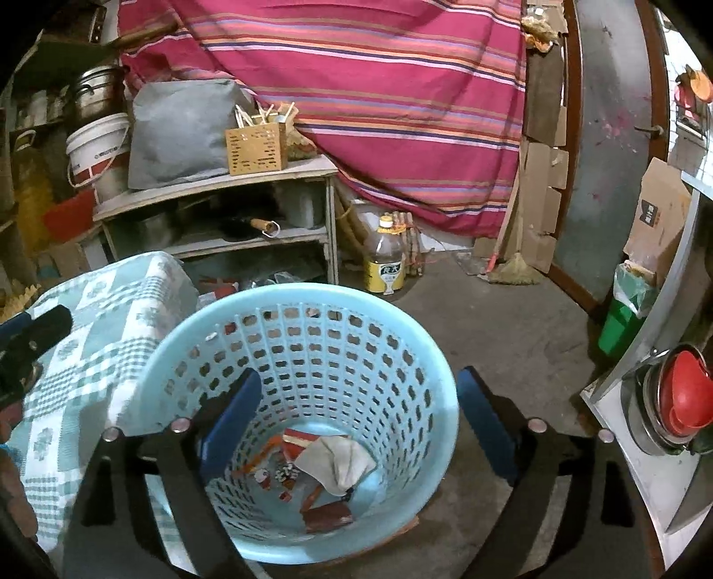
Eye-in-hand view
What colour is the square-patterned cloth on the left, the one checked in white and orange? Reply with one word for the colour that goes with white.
Teal
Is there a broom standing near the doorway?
Yes, there is.
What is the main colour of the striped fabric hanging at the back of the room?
The striped fabric is mostly deep pink.
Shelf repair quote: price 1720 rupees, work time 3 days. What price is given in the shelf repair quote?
1720 rupees
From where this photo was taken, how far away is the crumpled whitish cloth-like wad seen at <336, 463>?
About 12.0 inches.
